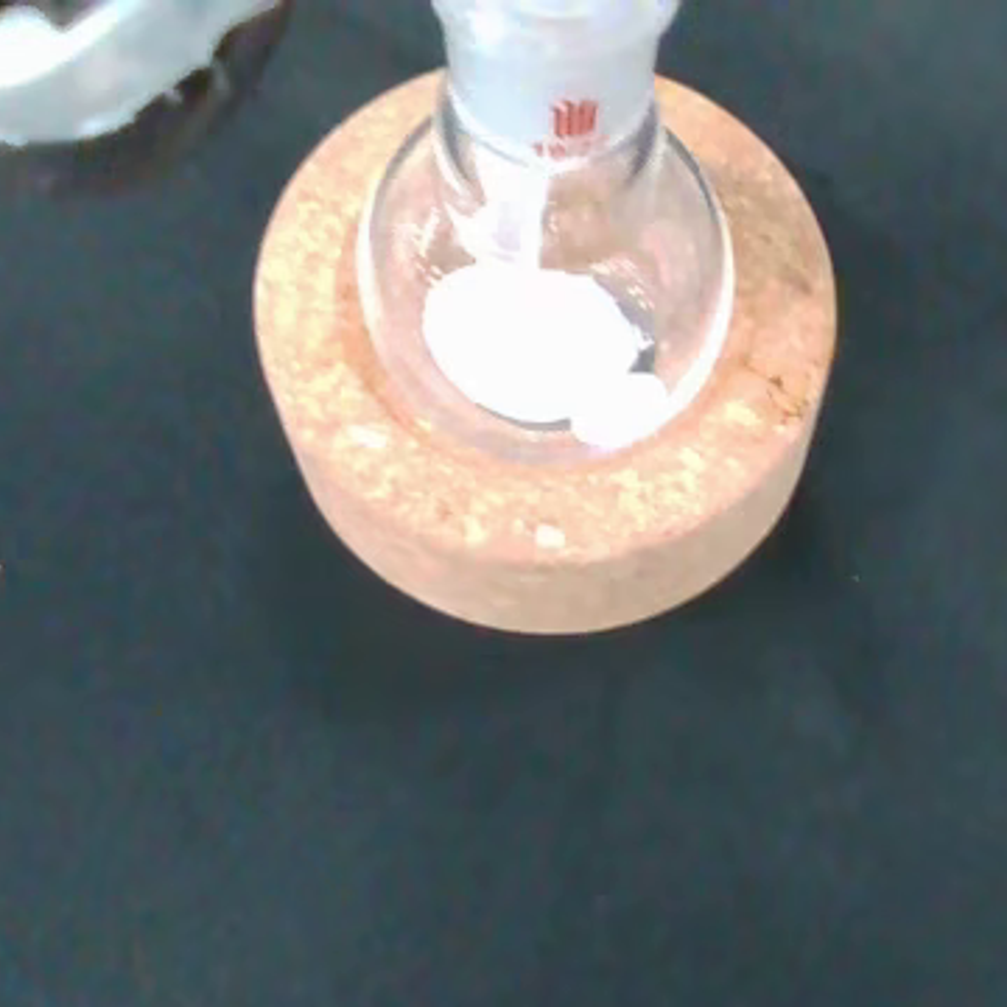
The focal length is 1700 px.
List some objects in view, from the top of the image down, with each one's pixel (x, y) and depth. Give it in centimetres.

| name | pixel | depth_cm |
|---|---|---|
| clear glass flask | [546, 272] | 21.3 |
| round cork ring | [633, 535] | 22.2 |

